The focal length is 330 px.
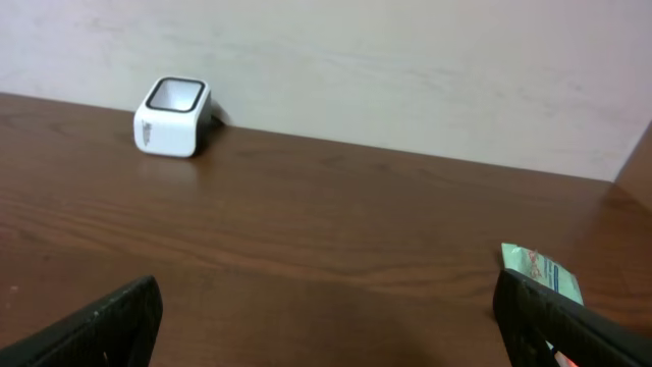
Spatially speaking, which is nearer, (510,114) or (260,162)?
(260,162)

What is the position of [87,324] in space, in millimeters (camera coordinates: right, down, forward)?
(-50, 30, 69)

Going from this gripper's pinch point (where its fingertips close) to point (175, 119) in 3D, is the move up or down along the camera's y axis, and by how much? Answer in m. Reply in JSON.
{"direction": "up", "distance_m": 0.122}

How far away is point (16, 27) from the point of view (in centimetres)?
56.1

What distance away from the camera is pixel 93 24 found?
550 millimetres

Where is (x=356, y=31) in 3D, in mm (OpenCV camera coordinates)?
(54, -245, 534)

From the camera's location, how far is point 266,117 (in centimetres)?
61.4

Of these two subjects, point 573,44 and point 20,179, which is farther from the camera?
point 573,44

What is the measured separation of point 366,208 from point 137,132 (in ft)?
1.120

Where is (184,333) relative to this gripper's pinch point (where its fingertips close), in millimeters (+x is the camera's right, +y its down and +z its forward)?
(-108, 84, 163)

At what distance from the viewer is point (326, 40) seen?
0.543m

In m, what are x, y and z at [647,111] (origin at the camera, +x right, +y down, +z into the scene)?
(0.565, -0.123, 0.571)

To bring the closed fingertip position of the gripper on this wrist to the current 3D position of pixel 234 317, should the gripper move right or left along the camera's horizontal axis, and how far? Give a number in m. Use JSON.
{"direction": "left", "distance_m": 0.074}

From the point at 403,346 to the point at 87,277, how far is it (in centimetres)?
28.2

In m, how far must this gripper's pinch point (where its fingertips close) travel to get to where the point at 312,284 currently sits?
0.231

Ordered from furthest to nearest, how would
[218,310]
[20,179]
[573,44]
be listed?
[573,44] → [20,179] → [218,310]

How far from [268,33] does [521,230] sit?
1.585 feet

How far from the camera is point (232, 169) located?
1.587 feet

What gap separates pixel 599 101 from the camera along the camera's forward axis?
56.8cm

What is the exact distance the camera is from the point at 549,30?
52.1 cm

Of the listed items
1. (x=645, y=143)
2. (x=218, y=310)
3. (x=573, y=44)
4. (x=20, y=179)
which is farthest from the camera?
(x=645, y=143)

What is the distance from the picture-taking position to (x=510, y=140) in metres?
0.610

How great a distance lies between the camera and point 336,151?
583 millimetres

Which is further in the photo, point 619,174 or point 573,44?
point 619,174

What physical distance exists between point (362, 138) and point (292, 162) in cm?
16.3

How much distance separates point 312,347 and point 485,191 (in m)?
0.397

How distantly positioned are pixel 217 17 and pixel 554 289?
59.3cm
